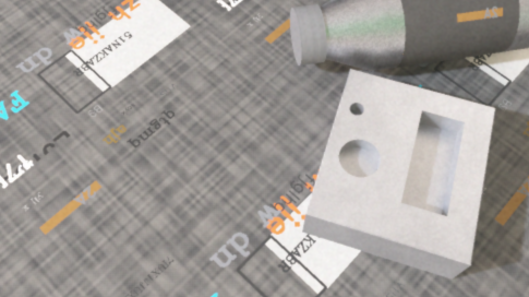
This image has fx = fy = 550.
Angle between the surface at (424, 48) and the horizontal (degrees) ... 76
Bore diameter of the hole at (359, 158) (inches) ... 0.8
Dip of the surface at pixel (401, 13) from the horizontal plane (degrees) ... 26
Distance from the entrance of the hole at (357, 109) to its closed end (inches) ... 0.3
